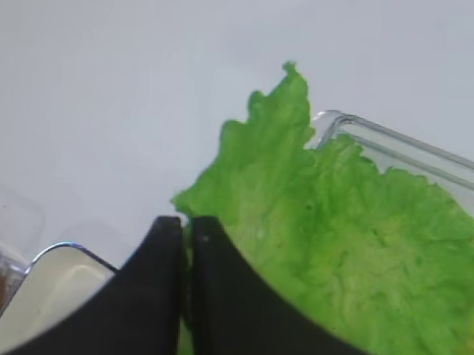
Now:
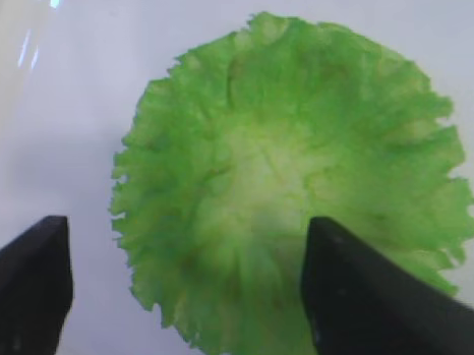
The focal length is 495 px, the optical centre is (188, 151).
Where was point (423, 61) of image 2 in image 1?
out of view
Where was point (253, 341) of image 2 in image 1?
out of view
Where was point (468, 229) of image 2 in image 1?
out of view
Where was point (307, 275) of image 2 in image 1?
on the gripper
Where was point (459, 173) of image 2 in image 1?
out of view
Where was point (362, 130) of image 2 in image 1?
out of view
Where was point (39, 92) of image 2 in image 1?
out of view
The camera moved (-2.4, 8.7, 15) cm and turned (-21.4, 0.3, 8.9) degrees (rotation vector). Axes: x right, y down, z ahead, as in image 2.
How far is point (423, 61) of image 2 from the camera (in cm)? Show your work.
Same point in image 1: out of view, so can't triangulate
Estimated depth ≈ 16.6 cm
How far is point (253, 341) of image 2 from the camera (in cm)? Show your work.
Same point in image 1: out of view, so can't triangulate
Estimated depth ≈ 16.4 cm
